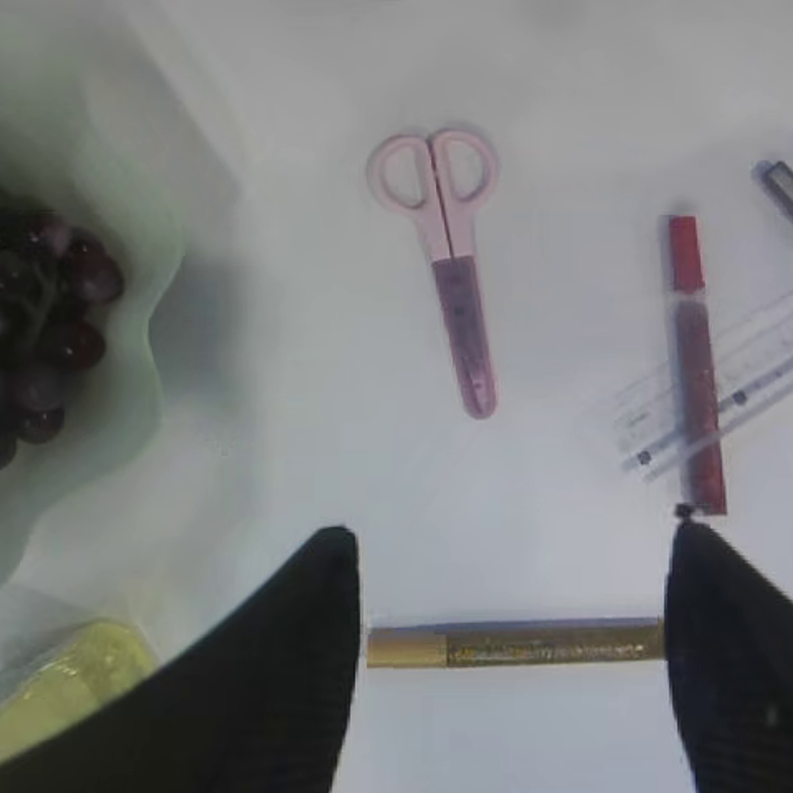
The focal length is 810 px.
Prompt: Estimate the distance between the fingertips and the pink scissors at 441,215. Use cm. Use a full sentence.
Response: Measured from the fingertips, the pink scissors at 441,215 is 24.9 cm away.

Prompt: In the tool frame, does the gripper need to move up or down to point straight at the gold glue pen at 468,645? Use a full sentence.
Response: In the end effector's frame, the vertical direction toward the gold glue pen at 468,645 is down.

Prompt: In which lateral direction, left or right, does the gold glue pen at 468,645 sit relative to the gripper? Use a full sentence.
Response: Measured against the claw, the gold glue pen at 468,645 lies left.

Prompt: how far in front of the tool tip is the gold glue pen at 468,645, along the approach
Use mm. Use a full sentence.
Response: Depth-wise, along the approach, the gold glue pen at 468,645 lies in front of the fingers by 171 mm.

